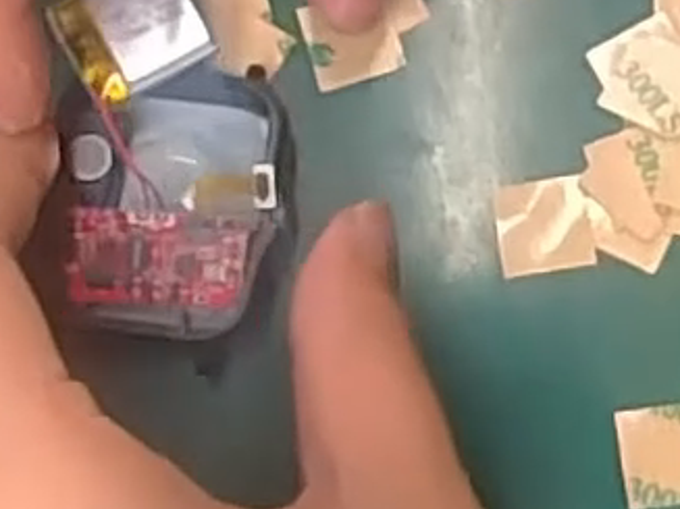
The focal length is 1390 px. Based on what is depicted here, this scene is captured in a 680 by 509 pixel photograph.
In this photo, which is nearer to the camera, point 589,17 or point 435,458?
point 435,458

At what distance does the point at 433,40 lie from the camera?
22.9 cm

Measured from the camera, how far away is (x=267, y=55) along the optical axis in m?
0.230

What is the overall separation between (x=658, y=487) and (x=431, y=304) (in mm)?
45

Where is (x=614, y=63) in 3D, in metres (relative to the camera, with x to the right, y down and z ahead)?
(0.045, -0.031, 0.223)

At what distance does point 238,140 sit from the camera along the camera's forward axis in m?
0.225

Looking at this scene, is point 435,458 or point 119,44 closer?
point 435,458

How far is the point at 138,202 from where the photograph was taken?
22.0 cm

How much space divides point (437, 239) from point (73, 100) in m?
0.061

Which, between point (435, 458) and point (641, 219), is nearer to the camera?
point (435, 458)

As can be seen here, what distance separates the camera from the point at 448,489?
0.182 metres

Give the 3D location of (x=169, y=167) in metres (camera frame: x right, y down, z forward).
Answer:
(-0.028, -0.014, 0.228)

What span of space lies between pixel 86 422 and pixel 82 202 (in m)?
0.069

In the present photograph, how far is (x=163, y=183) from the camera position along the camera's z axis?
227 mm

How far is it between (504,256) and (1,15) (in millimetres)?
85

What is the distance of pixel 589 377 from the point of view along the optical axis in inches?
8.53

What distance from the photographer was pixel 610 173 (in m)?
0.220

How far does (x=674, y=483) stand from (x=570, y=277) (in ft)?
0.117

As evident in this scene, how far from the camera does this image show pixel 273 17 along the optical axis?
0.231 metres

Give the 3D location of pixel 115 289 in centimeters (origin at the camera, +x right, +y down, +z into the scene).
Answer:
(-3.4, 0.5, 21.8)
